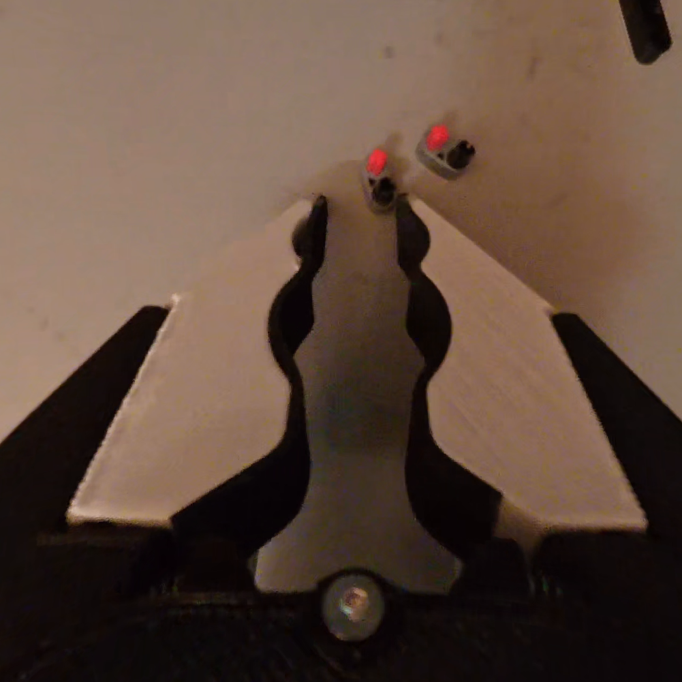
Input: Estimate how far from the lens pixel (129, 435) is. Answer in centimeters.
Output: Approximately 7.7 cm.
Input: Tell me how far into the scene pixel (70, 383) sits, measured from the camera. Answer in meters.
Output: Approximately 0.084 m.
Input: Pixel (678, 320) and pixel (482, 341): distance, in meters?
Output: Approximately 0.102 m.
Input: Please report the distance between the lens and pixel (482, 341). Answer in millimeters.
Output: Approximately 89 mm.
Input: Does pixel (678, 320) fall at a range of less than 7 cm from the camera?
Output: No.
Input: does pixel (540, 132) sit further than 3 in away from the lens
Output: Yes.
